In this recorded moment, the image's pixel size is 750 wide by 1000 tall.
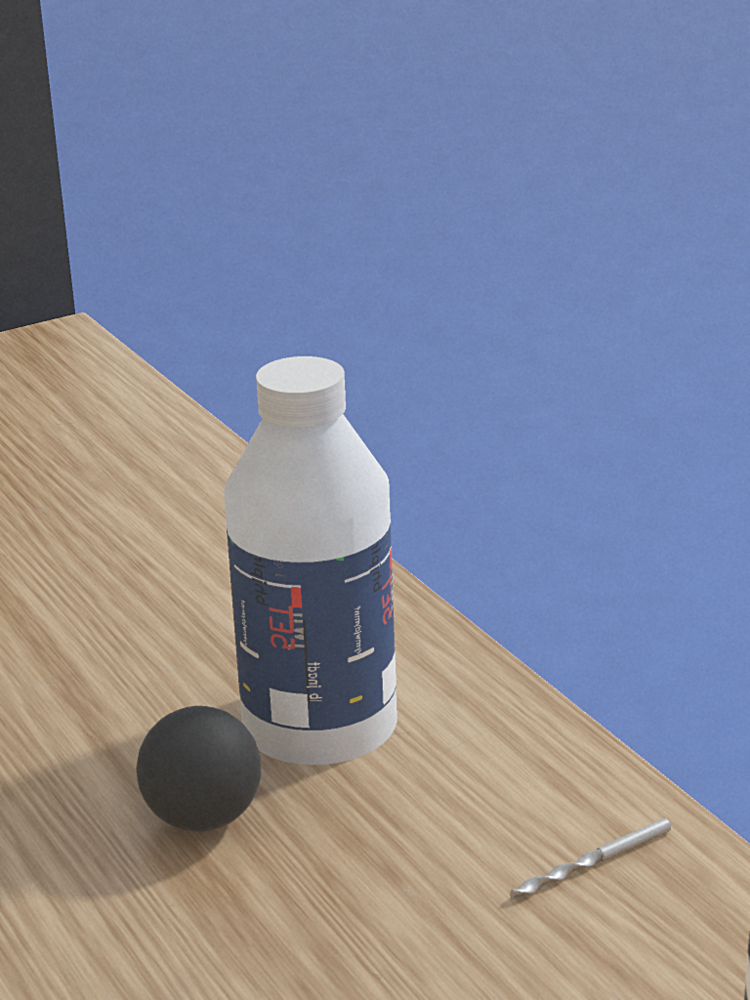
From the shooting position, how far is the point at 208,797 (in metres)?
0.658

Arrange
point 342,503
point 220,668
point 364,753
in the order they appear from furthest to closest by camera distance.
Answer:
point 220,668, point 364,753, point 342,503

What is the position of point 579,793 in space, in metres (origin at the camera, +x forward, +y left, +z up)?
(0.694, -0.072, -0.103)

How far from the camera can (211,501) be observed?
35.34 inches

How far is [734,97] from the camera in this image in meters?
3.873

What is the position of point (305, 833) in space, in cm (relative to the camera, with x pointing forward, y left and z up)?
(67.9, 2.4, -11.4)

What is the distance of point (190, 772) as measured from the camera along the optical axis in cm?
65.7

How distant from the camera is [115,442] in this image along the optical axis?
0.955m

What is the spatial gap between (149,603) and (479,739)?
0.169m

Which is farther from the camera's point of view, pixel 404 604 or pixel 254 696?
pixel 404 604

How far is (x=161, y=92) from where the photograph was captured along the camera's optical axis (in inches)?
158.97

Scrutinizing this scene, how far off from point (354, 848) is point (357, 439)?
14.0 centimetres

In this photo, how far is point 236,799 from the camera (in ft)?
2.179

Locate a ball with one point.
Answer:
(198, 769)

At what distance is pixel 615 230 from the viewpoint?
323.6 centimetres

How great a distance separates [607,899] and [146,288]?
2.518 meters

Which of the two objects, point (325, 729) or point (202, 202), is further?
point (202, 202)

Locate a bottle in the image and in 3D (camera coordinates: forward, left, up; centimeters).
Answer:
(311, 573), at (67.7, 2.2, -2.5)

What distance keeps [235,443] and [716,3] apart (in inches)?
151.05
